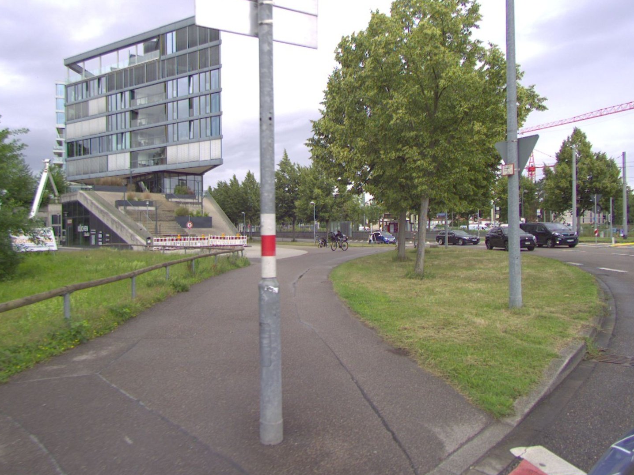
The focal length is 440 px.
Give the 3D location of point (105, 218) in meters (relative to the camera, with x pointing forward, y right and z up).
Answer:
(42.51, -21.47, 1.81)

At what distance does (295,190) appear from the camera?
64461 millimetres

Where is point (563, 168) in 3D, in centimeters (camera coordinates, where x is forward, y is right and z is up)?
(6355, 3336, 905)

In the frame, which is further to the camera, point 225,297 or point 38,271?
point 38,271

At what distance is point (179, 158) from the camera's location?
57282 mm

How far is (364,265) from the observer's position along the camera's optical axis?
62.2 ft

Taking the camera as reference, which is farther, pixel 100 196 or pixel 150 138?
pixel 150 138

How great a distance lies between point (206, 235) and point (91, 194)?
15908mm

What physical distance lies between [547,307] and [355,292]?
158 inches

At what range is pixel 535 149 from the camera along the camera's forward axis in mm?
8040

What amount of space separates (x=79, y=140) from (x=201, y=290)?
66829mm

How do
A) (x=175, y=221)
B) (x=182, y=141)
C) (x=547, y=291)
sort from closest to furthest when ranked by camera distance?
(x=547, y=291), (x=175, y=221), (x=182, y=141)

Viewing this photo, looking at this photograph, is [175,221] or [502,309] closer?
[502,309]

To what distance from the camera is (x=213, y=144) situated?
2156 inches

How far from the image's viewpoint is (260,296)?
1010 centimetres

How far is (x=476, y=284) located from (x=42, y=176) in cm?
7285

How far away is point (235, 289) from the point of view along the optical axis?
11265mm

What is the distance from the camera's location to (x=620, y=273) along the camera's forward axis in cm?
1478

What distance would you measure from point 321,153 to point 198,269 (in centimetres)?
867

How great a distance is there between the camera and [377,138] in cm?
1600

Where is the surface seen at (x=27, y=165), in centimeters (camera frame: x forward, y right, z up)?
(7475, -5273, 1254)

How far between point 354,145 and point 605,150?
63627mm

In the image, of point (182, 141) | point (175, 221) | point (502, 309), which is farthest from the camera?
point (182, 141)
